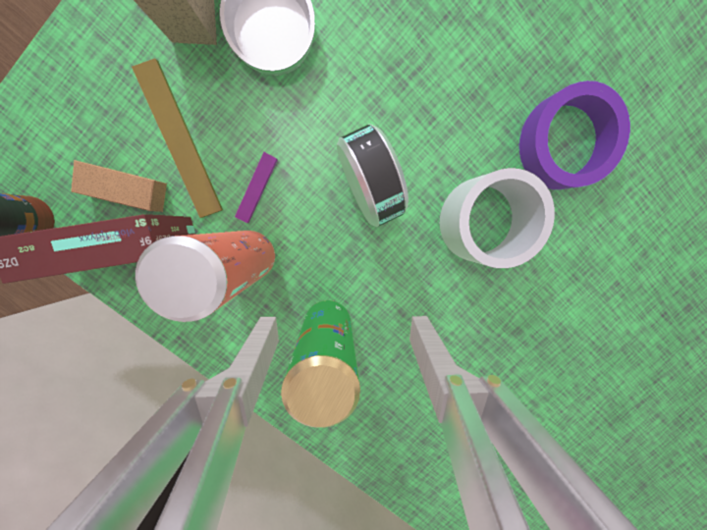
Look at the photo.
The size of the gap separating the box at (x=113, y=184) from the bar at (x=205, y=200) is 18 millimeters.
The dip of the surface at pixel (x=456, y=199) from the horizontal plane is 90 deg.
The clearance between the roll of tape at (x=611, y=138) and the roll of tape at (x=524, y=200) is 25 millimeters.
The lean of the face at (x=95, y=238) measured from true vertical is 90 deg.
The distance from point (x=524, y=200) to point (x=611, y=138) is 114 millimeters.
